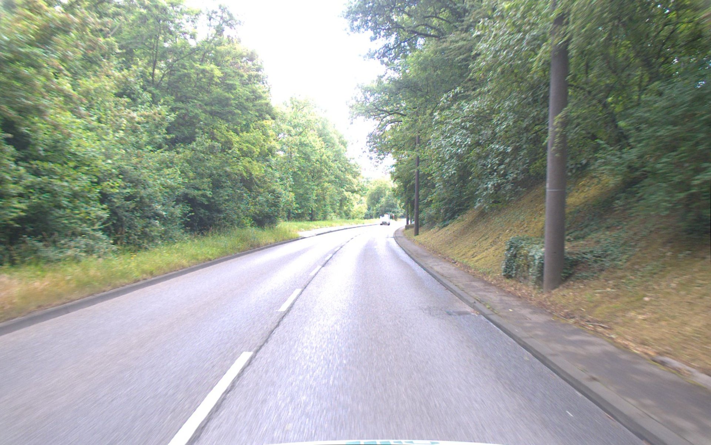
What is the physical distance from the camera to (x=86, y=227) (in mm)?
13259

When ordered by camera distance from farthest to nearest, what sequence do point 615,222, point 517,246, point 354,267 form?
point 354,267 → point 517,246 → point 615,222

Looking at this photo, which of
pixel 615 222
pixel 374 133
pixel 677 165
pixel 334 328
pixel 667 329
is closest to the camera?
pixel 667 329

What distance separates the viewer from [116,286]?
1155 cm

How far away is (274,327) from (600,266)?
19.6 ft

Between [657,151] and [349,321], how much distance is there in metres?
5.42

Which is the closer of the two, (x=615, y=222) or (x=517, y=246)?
(x=615, y=222)

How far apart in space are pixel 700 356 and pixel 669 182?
12.3 feet

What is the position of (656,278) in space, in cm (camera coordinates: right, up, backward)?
(443, -86, -899)

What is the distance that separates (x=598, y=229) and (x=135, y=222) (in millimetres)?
11774

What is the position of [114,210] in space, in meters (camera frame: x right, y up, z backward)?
(-6.13, 0.20, -14.82)

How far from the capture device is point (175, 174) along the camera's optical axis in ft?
66.0

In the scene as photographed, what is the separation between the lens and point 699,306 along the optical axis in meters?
7.34

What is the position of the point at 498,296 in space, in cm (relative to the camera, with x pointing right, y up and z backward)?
(234, -127, -1022)

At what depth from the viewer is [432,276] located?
16.2m

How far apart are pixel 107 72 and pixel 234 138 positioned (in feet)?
37.6

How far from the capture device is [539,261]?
37.0 ft

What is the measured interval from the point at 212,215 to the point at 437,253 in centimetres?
938

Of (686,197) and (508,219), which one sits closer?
(686,197)

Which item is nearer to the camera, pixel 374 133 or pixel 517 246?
pixel 517 246

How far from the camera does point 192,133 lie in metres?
26.3

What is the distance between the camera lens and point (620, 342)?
22.8ft

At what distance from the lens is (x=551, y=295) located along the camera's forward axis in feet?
34.6
